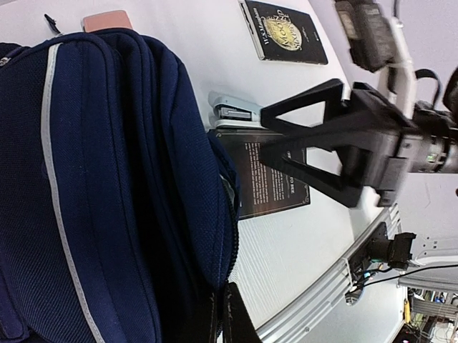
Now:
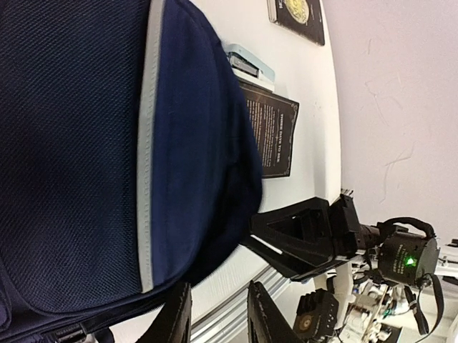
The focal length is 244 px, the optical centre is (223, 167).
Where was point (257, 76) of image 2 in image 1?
[251, 118]
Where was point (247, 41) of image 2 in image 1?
[237, 87]
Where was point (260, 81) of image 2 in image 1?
[256, 123]
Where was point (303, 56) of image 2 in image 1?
[306, 82]
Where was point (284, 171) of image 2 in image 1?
[302, 200]
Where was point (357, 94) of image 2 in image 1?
hidden
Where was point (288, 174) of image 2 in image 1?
[308, 202]
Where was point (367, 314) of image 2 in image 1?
[448, 324]
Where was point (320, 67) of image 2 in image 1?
hidden
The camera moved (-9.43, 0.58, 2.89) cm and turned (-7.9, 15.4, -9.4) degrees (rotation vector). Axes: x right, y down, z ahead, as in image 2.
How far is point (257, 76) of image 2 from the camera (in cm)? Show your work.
Same point in image 1: (251, 118)
Lens distortion: too large to triangulate
Depth by eye ~ 35.1 cm
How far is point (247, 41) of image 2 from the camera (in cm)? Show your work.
Same point in image 1: (237, 87)
Lens distortion: too large to triangulate
Depth by eye ~ 36.0 cm
